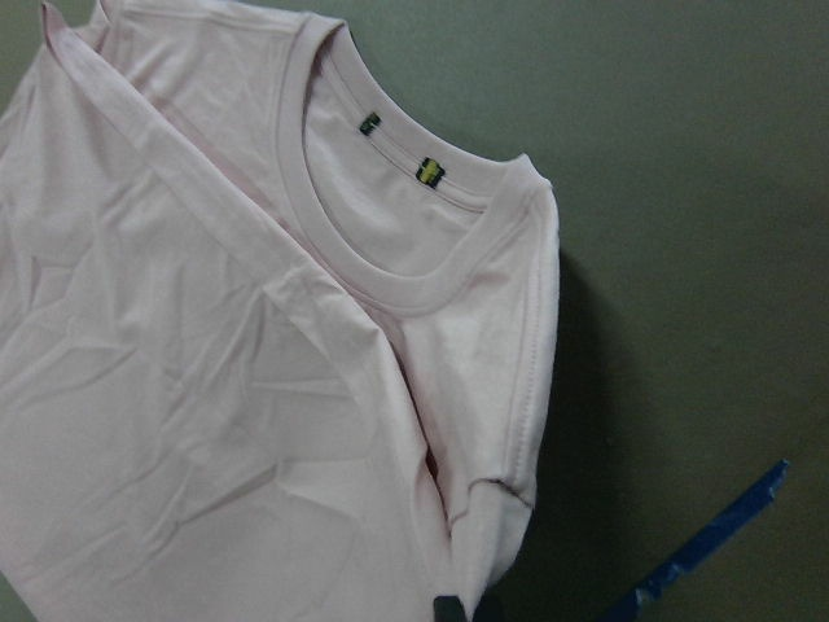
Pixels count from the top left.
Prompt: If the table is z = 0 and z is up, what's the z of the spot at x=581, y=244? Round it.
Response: 0 centimetres

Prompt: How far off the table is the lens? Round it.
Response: 30 centimetres

